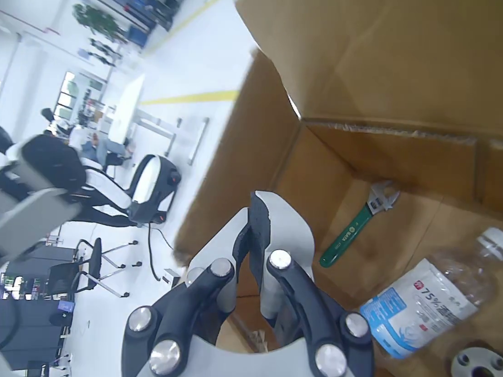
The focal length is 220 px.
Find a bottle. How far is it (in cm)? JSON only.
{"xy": [427, 305], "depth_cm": 19.1}
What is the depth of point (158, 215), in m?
2.119
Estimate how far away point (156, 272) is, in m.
2.126
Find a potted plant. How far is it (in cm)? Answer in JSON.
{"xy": [93, 21], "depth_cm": 411.2}
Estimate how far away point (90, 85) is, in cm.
477.6
